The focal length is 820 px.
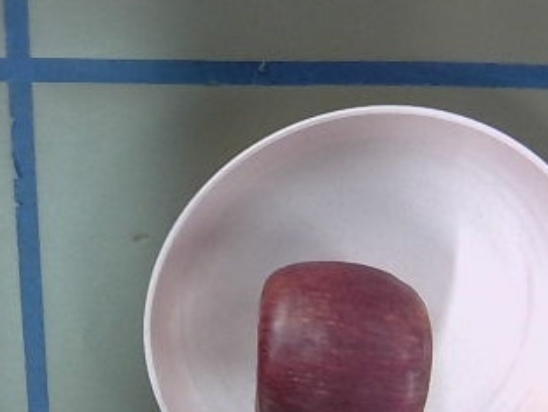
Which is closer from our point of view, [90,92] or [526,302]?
[90,92]

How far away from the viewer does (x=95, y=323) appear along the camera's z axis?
367 millimetres

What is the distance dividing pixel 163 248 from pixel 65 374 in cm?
9.2

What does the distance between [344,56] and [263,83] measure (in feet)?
0.11

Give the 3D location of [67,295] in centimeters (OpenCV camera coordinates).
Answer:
(-9.3, 4.0, 36.4)

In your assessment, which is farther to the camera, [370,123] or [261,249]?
[261,249]

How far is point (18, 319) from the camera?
0.37m

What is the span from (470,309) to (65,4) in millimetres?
216

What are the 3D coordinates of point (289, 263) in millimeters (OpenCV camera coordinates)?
(7, 25, 358)

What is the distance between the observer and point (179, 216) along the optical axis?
12.79 inches

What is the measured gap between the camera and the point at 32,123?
34.3cm

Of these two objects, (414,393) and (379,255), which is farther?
(379,255)

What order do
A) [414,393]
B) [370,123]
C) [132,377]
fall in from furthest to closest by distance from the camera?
1. [132,377]
2. [370,123]
3. [414,393]

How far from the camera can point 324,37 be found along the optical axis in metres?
0.34

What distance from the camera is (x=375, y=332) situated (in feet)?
0.97

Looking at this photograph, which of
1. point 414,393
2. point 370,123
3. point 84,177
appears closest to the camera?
point 414,393

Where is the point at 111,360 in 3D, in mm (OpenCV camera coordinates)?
(-75, 71, 373)

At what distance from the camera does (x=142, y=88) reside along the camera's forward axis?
1.119 feet

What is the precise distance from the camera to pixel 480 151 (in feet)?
1.09

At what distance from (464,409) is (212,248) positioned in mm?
141

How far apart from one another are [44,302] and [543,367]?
0.740 ft

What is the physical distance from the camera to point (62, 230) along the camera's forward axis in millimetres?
355

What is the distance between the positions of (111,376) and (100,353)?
0.01 m
